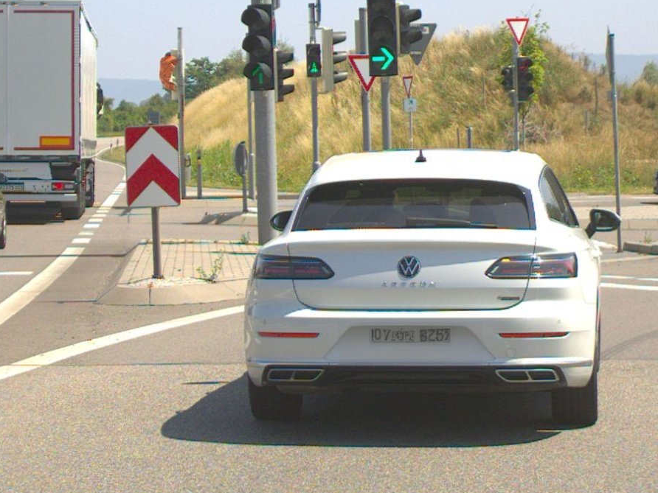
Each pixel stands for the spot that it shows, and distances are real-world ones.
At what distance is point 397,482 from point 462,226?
1.48m

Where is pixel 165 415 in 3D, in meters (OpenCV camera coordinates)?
(-0.89, 0.91, 13.73)

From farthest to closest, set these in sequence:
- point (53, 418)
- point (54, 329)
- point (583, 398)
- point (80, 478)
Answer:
point (54, 329), point (53, 418), point (583, 398), point (80, 478)

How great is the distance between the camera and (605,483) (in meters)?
11.2

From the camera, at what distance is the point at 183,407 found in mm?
14171

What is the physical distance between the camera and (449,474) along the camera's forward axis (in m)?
11.5

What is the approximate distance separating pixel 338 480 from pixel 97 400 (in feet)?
11.8

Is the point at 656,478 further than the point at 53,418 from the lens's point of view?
No

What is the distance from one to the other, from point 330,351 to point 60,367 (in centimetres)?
514

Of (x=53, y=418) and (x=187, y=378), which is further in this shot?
(x=187, y=378)

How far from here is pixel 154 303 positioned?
75.7 feet

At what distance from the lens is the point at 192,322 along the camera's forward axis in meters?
20.8

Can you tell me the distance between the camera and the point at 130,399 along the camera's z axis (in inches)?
574

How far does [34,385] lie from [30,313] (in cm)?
649

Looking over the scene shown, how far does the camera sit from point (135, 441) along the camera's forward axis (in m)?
12.5

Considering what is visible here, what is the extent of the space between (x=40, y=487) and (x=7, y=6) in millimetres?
34040

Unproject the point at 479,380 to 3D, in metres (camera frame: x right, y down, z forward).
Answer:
(0.71, 0.62, 11.88)

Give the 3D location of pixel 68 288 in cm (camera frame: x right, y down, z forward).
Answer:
(-263, 42, 2561)

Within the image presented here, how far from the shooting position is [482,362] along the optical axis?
1196 centimetres

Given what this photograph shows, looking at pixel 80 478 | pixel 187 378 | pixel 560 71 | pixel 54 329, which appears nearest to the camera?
pixel 80 478

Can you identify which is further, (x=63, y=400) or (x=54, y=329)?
(x=54, y=329)

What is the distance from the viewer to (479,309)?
12.0 m

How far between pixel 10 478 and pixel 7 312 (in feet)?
34.7
